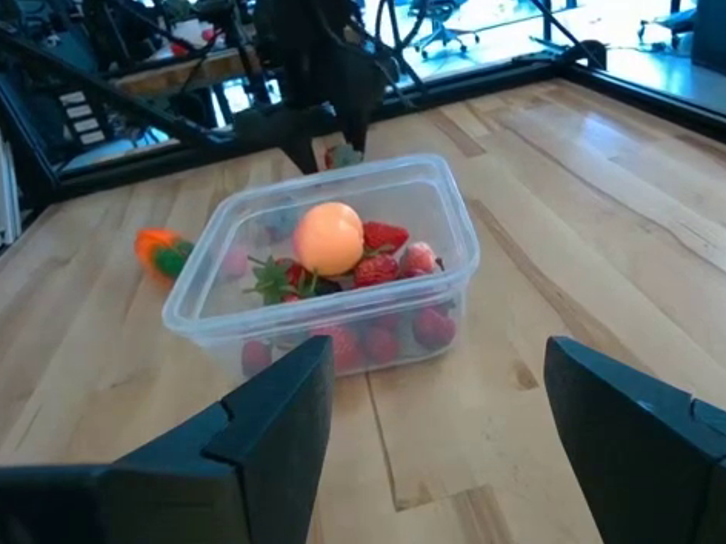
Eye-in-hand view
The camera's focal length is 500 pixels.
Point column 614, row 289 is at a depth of 30.0 cm.
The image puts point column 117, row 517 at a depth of 3.7 cm.
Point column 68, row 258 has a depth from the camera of 54.3 cm.
